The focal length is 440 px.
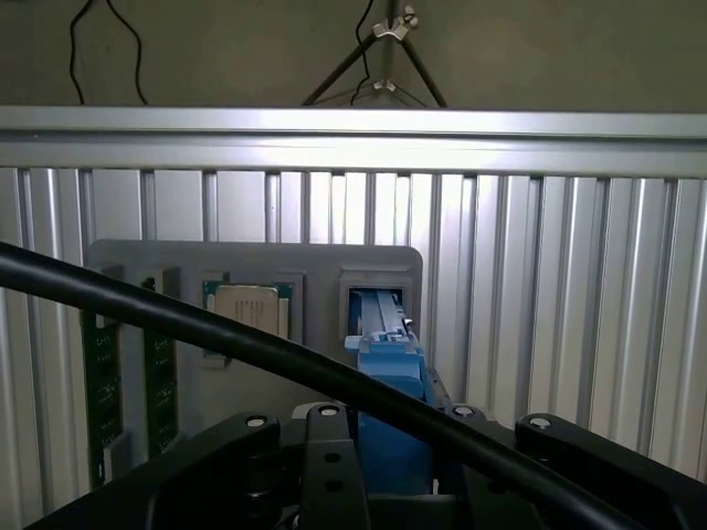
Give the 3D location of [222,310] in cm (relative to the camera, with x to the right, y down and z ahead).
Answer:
(-7.7, 2.4, 25.5)

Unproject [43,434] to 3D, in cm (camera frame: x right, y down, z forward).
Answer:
(-20.8, 11.1, 28.9)

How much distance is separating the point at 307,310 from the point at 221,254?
2.46 inches

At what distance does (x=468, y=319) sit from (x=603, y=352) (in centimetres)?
8.8

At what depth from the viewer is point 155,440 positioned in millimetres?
257

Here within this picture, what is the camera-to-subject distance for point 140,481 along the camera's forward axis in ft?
0.259

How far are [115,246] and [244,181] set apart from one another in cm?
9.0

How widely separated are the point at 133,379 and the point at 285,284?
0.397 feet

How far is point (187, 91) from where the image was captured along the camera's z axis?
112.1 centimetres

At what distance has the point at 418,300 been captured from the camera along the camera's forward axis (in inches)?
10.47

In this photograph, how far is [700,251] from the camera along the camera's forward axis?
264 mm

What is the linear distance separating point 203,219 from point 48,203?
100 millimetres

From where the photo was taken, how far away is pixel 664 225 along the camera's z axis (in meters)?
0.264

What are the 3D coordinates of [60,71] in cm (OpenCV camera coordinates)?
(-76.1, -51.6, 111.6)

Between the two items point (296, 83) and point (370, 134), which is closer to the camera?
point (370, 134)

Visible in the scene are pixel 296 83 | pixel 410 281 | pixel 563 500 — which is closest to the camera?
pixel 563 500

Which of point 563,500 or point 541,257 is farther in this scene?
point 541,257

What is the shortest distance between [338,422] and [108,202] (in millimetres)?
235

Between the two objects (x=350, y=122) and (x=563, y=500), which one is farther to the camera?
(x=350, y=122)

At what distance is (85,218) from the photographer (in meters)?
0.272

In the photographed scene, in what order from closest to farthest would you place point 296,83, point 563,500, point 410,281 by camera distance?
point 563,500 → point 410,281 → point 296,83

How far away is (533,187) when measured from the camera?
265 mm

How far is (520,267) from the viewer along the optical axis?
0.877ft
